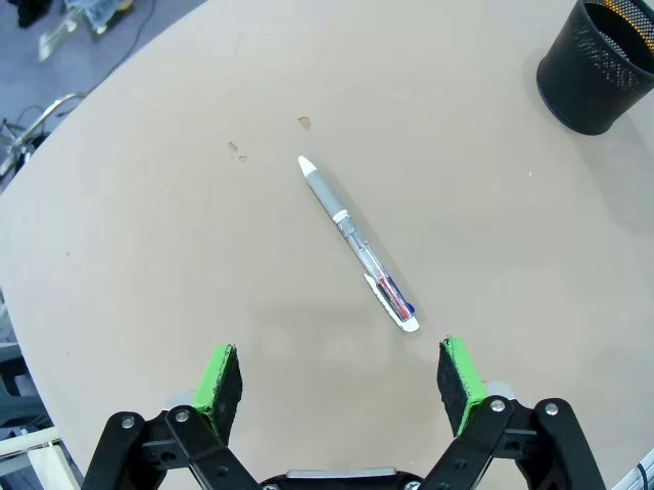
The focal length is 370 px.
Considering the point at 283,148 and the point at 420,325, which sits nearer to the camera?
the point at 420,325

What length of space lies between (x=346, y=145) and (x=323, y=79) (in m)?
0.06

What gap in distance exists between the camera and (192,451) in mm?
83

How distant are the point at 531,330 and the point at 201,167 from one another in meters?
0.27

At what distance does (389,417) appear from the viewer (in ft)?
0.76

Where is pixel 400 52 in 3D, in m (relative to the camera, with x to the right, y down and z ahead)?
(0.058, -0.156, 0.259)

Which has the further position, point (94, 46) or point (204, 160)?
point (94, 46)

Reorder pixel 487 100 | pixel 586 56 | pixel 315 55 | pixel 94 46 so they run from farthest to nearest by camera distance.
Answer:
pixel 94 46, pixel 315 55, pixel 487 100, pixel 586 56

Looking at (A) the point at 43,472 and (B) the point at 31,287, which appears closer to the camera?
(B) the point at 31,287

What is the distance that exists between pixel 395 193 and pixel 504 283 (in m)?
0.10

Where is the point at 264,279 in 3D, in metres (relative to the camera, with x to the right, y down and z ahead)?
(-0.043, 0.020, 0.253)

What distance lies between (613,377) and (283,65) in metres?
0.36

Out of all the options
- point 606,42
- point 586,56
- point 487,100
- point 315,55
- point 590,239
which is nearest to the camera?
point 606,42

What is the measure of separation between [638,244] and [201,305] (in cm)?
34.0

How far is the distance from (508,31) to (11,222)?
0.53m

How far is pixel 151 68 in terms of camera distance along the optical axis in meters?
0.29

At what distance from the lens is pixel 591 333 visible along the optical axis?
0.708ft

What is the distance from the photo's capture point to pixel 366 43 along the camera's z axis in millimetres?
263

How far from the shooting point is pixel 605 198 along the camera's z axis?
0.736ft

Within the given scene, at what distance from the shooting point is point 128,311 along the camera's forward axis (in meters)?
0.27

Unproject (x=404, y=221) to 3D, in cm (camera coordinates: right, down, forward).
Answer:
(5.2, -2.0, 24.4)

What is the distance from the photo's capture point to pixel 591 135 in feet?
0.76

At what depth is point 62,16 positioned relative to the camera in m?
1.43
